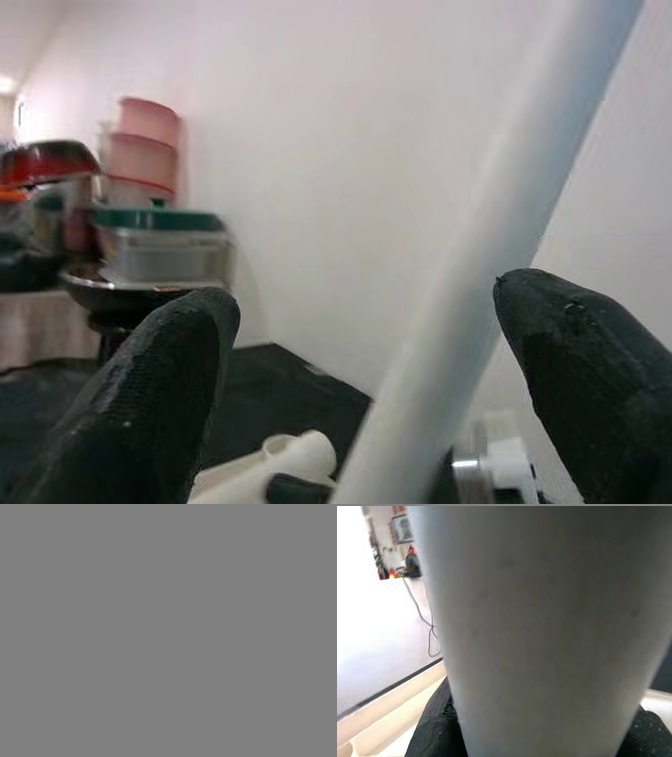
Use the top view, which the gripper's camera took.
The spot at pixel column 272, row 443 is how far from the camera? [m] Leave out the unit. 0.525
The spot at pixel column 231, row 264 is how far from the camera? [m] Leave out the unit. 1.150
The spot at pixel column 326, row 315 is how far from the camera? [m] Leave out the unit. 0.883
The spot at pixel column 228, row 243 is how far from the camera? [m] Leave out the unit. 1.136
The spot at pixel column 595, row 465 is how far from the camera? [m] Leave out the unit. 0.066
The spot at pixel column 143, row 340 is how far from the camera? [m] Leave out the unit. 0.070
